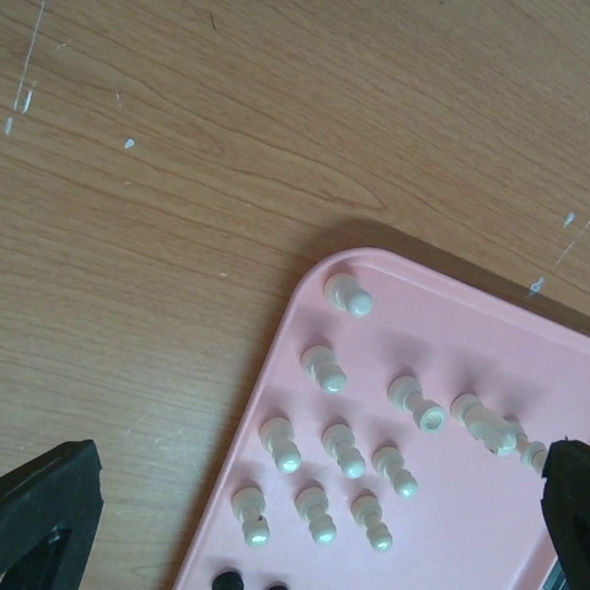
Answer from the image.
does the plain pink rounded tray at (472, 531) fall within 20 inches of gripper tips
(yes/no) yes
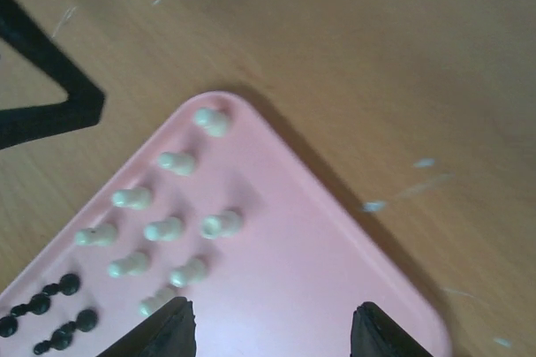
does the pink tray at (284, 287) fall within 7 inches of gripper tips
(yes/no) yes
